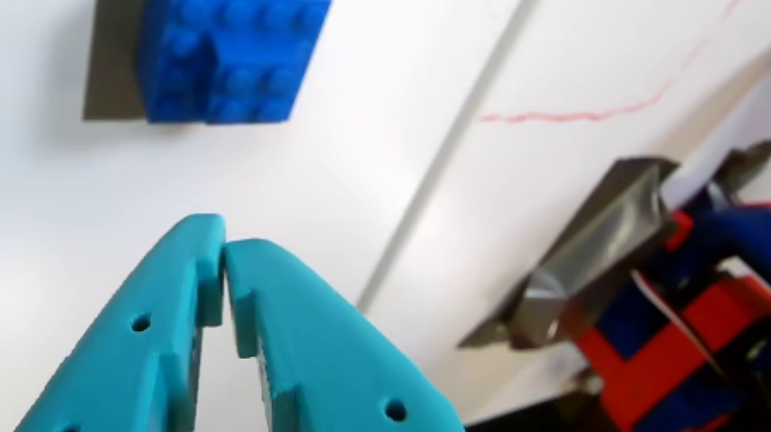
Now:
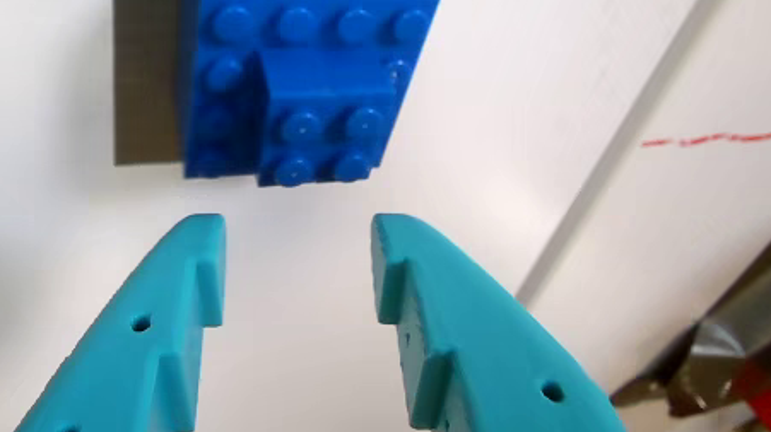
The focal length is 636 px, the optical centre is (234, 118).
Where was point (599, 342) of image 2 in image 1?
[454, 288]
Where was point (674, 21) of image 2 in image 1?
[500, 27]
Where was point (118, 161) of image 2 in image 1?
[86, 115]
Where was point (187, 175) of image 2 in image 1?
[150, 120]
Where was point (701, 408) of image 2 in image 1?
[536, 345]
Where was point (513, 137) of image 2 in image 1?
[387, 111]
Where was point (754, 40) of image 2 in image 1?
[558, 44]
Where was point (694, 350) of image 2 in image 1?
[528, 294]
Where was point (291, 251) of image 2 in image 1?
[217, 200]
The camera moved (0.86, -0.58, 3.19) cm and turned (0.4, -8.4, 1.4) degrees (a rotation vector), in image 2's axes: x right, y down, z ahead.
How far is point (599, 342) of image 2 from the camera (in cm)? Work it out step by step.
In image 1: (454, 288)
Lens distortion: small
With the camera's turn undone = (454, 288) rotated by (-0.4, 8.4, -1.4) degrees = (570, 297)
Shift in y = 297 - 342 = -45 px
Pixels from centre = 297 - 118 = 179 px
Depth = (focal length · move down - pixels from centre · move ahead) / shift = (636 · (-0.58) - 179 · 3.19) / (-45) = (-368.88 - 571.01) / (-45) = -939.89 / (-45) = 20.9 cm
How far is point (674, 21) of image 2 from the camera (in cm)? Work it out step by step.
In image 1: (500, 27)
Lens distortion: too large to triangulate
Depth ≈ 12.1 cm
